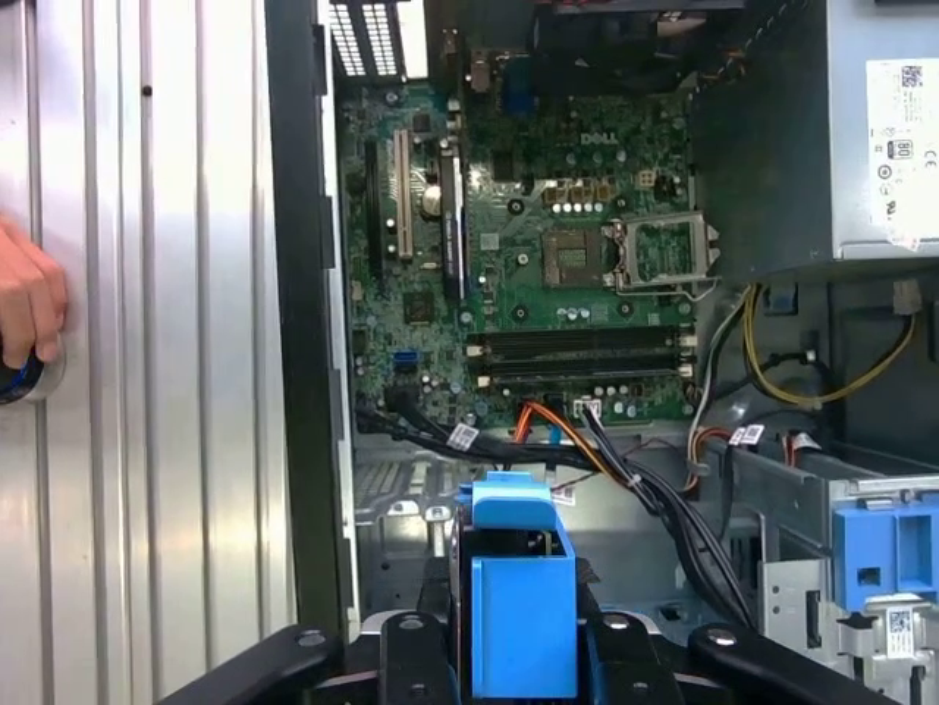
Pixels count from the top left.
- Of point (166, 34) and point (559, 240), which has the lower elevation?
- Point (166, 34) is lower.
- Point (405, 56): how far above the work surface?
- Its height is 0.054 m.
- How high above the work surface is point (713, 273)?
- Its height is 0.044 m.
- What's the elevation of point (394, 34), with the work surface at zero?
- It's 0.081 m up.
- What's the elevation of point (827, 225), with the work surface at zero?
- It's 0.161 m up.
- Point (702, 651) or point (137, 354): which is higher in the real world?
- It's point (702, 651).
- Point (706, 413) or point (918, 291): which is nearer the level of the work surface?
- Point (706, 413) is lower.
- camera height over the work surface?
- It's 0.437 m up.
